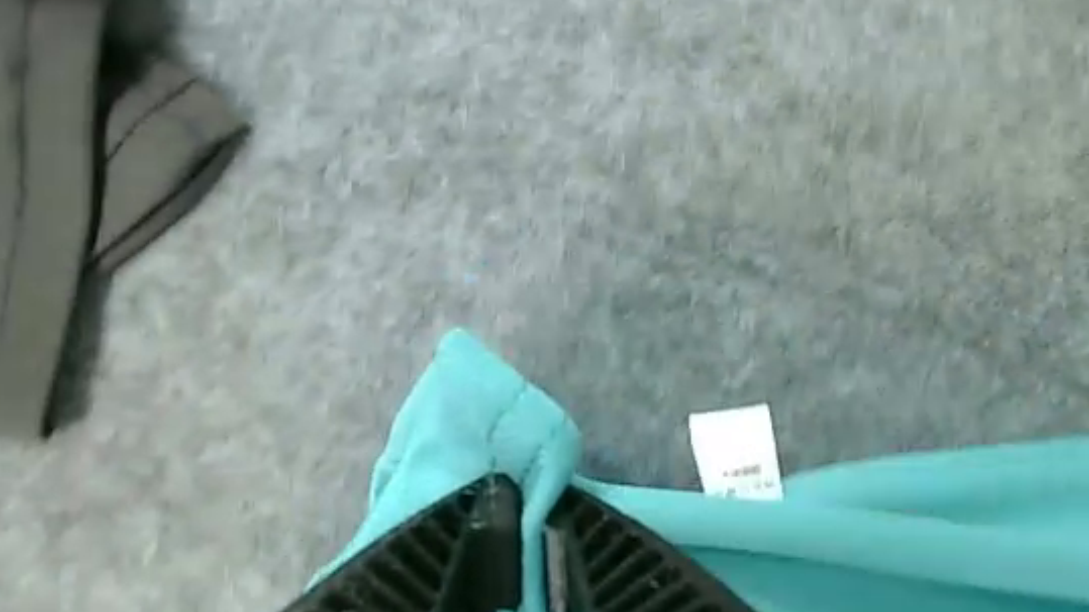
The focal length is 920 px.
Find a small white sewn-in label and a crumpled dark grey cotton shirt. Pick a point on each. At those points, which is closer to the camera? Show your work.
Small white sewn-in label: at (738, 449), depth ~ 18.9 cm
Crumpled dark grey cotton shirt: at (13, 146), depth ~ 16.1 cm
Depths: 16.1 < 18.9
Answer: crumpled dark grey cotton shirt
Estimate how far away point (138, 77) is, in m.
0.17
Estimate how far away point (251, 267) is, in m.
0.18
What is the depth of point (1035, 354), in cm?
18.7
